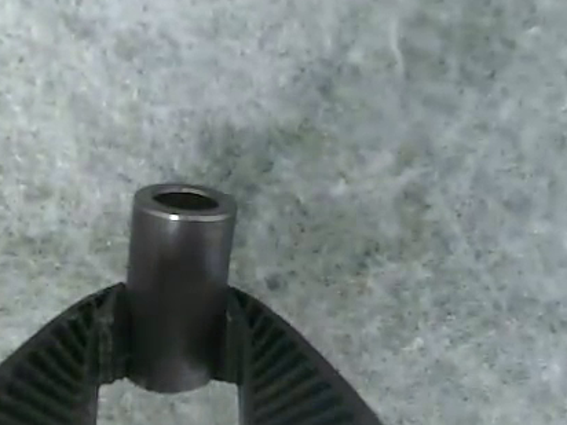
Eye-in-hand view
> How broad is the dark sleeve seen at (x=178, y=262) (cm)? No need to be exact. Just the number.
2
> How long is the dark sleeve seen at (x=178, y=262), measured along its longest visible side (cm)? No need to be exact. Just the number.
4
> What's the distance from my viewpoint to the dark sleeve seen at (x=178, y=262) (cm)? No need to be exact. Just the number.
11
